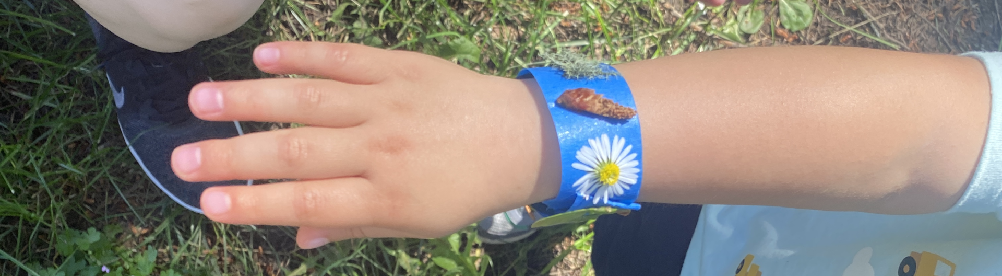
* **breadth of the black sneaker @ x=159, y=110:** 5.7 centimeters
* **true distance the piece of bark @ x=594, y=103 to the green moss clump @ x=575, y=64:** 2.3 centimeters
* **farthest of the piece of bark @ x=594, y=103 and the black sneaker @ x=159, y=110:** The black sneaker
